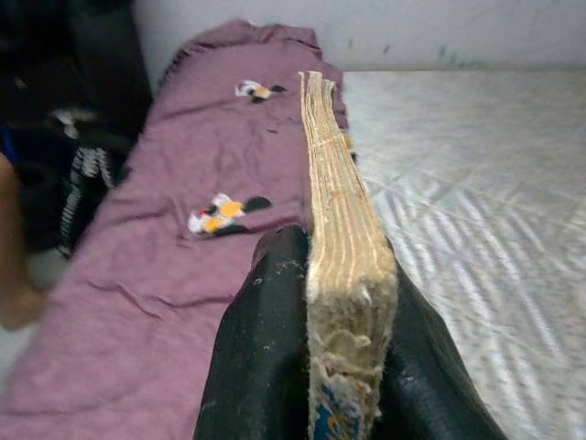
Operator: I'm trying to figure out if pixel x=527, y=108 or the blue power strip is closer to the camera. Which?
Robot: Not in frame
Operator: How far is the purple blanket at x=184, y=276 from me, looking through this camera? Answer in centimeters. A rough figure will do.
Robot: 54 centimeters
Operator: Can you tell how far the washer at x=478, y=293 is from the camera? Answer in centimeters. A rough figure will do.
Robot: No washer visible
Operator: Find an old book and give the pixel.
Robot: x=341, y=248
